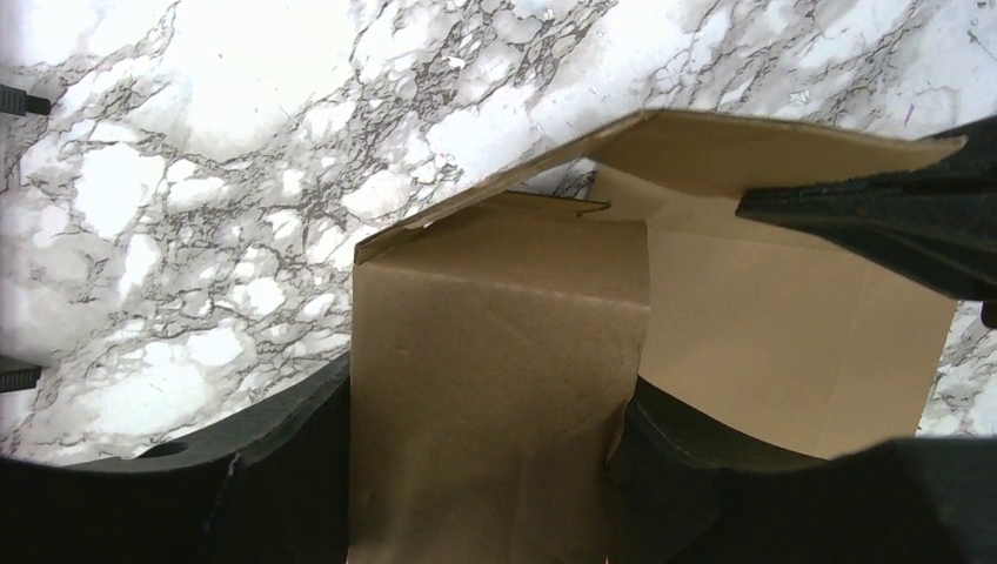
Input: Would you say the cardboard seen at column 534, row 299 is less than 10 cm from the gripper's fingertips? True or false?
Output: True.
